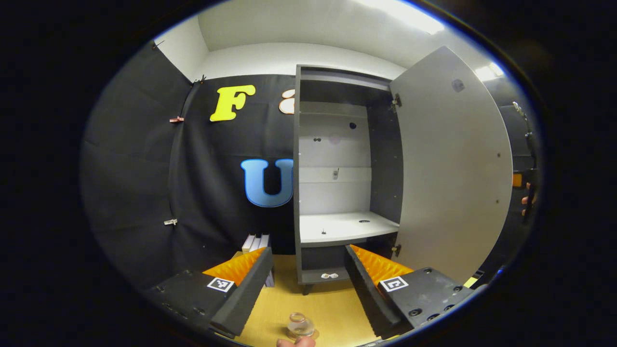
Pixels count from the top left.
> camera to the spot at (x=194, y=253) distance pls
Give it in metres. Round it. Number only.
0.73
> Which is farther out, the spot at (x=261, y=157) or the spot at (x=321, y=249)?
spot at (x=261, y=157)
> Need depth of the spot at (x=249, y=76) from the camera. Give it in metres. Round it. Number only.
0.82
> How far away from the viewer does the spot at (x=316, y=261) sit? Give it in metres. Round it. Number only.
0.54
